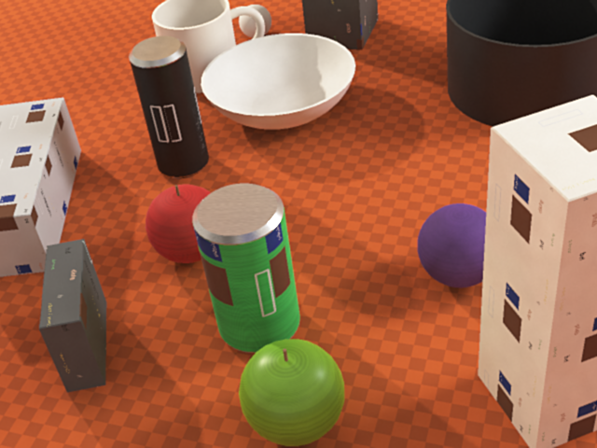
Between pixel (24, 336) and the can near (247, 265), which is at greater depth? pixel (24, 336)
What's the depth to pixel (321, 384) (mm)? 562
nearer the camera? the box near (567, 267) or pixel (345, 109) box near (567, 267)
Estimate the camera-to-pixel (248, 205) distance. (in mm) 608
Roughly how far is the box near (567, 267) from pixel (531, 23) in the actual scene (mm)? 549
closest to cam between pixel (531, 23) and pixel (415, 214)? pixel (415, 214)
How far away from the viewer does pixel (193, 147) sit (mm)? 824
